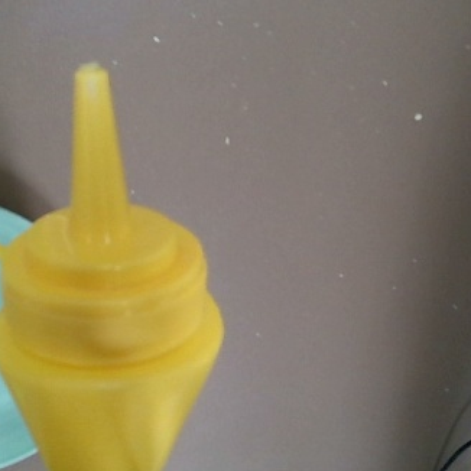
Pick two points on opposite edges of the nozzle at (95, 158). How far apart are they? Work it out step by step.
Actual size ≈ 2.5 cm
Edges: (72, 158), (120, 158)
Apparent size = 120 - 72 = 48 px
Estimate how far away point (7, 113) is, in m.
0.28
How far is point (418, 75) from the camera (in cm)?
33.4
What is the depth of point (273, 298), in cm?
39.5
